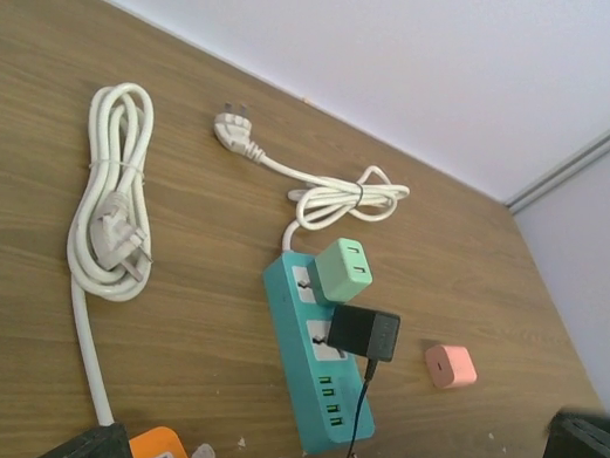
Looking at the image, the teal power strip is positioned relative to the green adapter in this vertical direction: down.
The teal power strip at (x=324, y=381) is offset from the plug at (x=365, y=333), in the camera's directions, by 2.9 cm to the left, 3.8 cm down and 1.8 cm forward.
